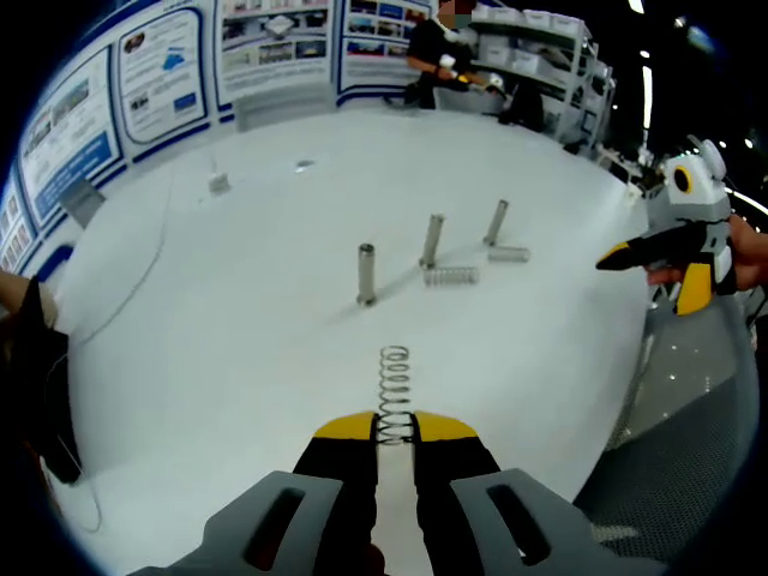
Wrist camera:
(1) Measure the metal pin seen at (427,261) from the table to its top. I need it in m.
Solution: ~0.055 m
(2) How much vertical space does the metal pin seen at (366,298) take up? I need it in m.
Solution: ~0.057 m
